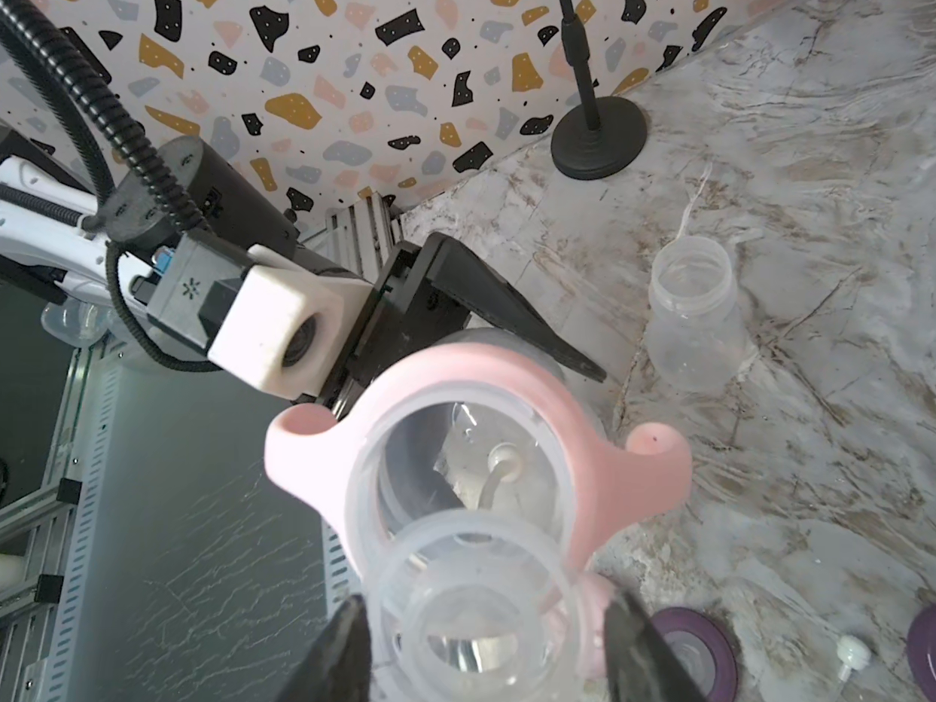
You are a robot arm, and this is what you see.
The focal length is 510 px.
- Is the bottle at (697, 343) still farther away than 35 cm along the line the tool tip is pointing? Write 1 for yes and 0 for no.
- 0
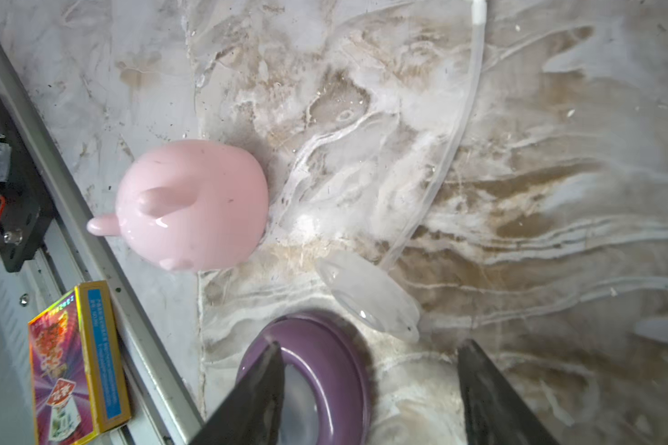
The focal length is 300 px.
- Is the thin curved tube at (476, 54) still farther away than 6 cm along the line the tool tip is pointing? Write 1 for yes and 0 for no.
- 1
